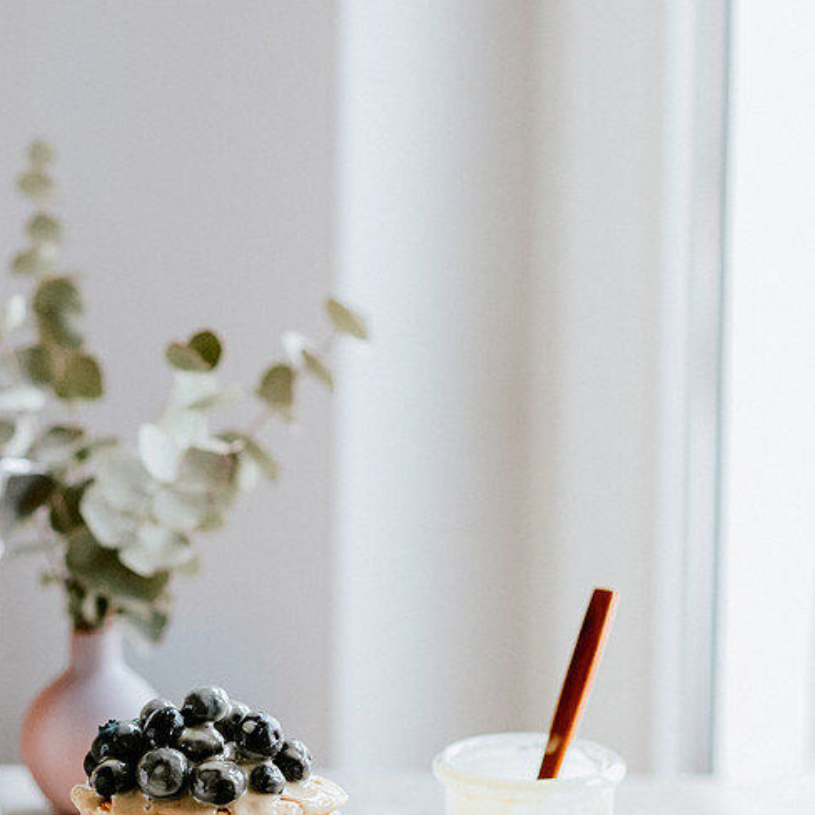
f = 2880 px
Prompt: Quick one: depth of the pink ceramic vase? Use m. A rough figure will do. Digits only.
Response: 1.4

